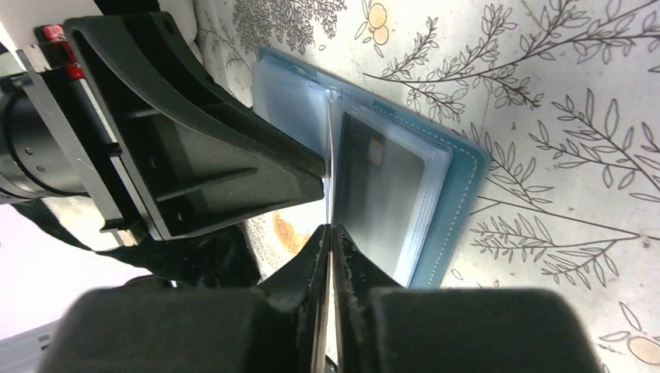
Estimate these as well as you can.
Where does the light-blue card holder at <461, 186> sit laterally compared with the fingertips? 50 millimeters right
What depth does the camera see the light-blue card holder at <461, 186> at? 131 millimeters
